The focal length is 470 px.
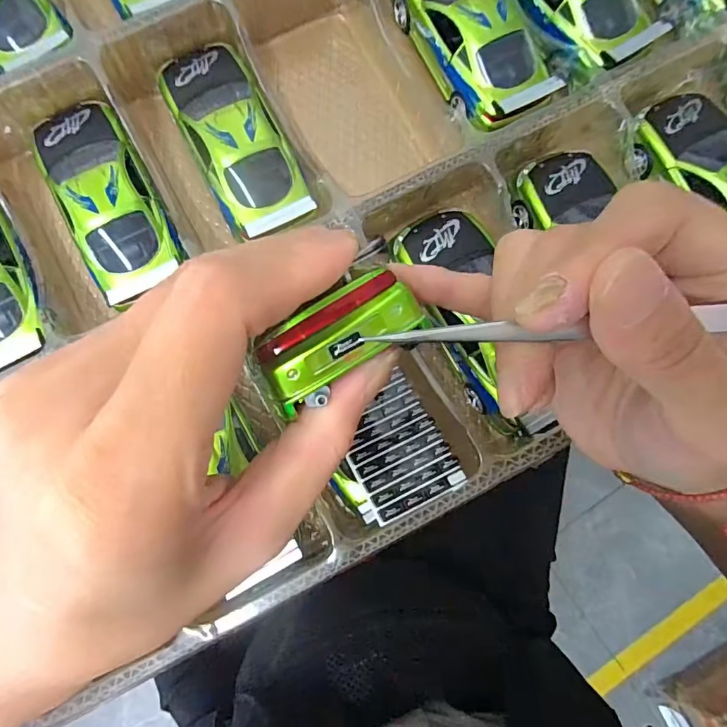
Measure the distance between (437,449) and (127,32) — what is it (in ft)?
0.91

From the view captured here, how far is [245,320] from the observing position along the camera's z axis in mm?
89

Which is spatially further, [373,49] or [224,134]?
[373,49]

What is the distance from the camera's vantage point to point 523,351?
0.435ft

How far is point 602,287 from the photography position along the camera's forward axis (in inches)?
4.45

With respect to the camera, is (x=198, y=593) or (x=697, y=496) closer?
(x=198, y=593)

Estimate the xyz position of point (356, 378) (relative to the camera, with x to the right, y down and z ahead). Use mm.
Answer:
(-2, 4, 126)

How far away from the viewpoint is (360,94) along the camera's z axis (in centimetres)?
30.9

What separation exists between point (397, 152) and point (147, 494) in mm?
282

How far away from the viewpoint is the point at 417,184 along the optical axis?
0.25m

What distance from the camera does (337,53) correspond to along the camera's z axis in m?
0.31

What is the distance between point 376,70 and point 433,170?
0.360 feet

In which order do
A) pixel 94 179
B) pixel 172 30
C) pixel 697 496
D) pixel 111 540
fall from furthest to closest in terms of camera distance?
pixel 172 30 → pixel 94 179 → pixel 697 496 → pixel 111 540

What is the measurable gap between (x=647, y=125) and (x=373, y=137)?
0.16 meters

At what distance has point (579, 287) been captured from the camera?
116mm

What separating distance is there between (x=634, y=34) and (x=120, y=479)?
14.02 inches

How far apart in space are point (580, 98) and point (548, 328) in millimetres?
216

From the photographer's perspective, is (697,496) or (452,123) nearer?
(697,496)

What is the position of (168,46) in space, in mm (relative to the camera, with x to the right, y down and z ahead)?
(-115, -185, 269)

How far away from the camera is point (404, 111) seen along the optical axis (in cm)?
30.9

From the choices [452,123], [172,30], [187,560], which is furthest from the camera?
[452,123]

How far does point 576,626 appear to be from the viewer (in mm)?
1002

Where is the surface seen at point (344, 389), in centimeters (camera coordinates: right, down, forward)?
(-0.5, 0.7, 12.5)
